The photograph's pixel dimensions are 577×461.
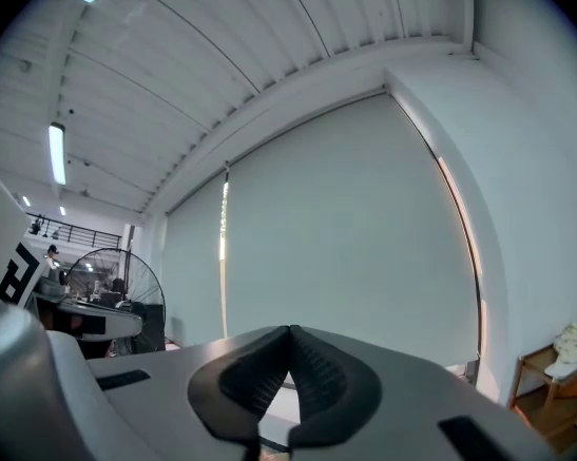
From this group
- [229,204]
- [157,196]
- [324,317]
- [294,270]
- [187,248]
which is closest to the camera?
[324,317]

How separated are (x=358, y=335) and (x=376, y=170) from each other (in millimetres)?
1135

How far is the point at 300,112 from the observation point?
1.472m

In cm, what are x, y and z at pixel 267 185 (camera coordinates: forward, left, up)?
(152.5, 20.3, 44.2)

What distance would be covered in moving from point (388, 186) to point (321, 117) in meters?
1.010

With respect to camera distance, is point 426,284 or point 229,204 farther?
point 229,204

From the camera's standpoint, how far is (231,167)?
1934 mm

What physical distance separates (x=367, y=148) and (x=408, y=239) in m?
0.765

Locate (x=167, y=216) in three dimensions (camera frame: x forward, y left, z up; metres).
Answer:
(2.737, 2.404, 0.312)

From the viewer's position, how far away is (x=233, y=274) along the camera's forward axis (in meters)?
1.450

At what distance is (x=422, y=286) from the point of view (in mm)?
736

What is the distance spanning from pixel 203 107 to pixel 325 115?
138.1cm

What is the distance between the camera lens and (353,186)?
1.108 meters

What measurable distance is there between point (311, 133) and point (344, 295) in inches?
57.30

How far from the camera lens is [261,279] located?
1284 millimetres

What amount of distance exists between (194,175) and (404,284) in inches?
105.78

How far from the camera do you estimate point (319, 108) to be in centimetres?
142.2

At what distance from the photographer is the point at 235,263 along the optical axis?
57.91 inches

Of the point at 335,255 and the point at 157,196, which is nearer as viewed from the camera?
the point at 335,255

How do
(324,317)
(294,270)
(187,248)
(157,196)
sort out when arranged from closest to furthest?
1. (324,317)
2. (294,270)
3. (187,248)
4. (157,196)

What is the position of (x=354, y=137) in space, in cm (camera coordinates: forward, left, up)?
(120.1, -55.2, 78.5)

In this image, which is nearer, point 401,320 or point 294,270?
point 401,320

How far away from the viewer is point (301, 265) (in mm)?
1145
